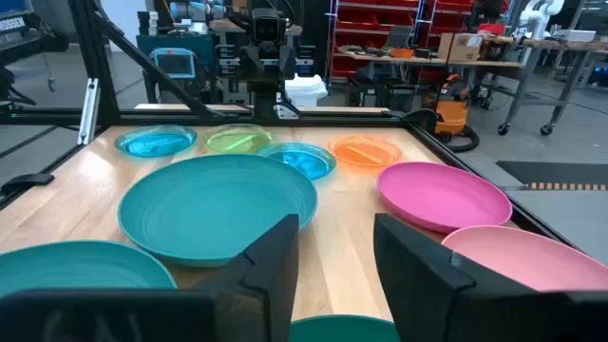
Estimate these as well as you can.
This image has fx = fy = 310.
Ignoring left-right and up-down, how far ahead of the fingers along the approach axis is the large teal plate at (197,210)?
1. 28.6 cm
2. 16.1 cm
3. 50.8 cm
4. 90.3 cm
Answer: 1
In the left-right direction, how far is the large teal plate at (197,210) from the fingers?
1. left: 16.1 cm
2. right: 16.1 cm
Answer: 1
